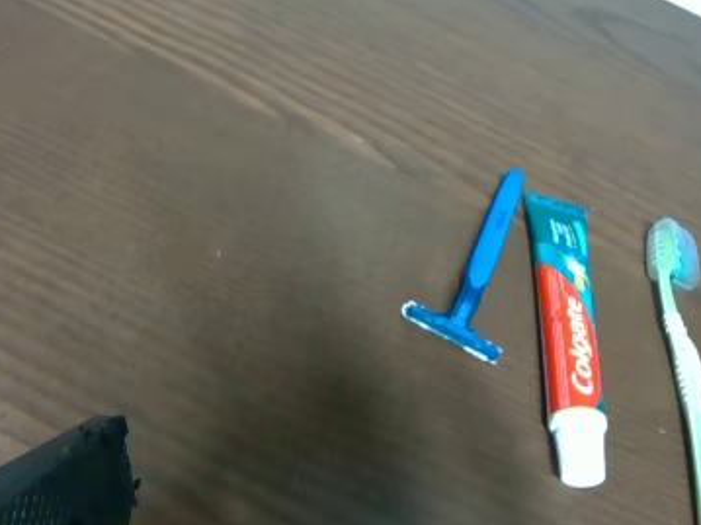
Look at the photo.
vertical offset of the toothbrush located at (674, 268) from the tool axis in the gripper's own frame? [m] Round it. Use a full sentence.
In the gripper's own frame, the vertical correction needed to align with the toothbrush located at (674, 268) is 0.09 m down.
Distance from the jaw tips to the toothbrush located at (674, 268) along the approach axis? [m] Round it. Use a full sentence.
In the gripper's forward direction, the gap from the tips to the toothbrush located at (674, 268) measures 0.21 m.
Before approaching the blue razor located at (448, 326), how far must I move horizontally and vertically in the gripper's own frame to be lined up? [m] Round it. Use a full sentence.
To line the gripper up with the blue razor located at (448, 326) in its own frame, it should move 0.01 m right and 0.08 m down.
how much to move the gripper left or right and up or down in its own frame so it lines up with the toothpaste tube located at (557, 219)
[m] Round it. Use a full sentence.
To center the toothpaste tube located at (557, 219) on the tool axis, the gripper moves 0.07 m right and 0.06 m down.
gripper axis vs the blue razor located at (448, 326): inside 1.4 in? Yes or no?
No
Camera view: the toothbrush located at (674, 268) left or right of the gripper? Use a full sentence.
To reach the toothbrush located at (674, 268), the hand has to go right.
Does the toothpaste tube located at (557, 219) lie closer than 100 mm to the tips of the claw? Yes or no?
No
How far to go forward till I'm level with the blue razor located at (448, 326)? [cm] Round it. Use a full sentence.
In the gripper's forward direction, the gap from the tips to the blue razor located at (448, 326) measures 15 cm.
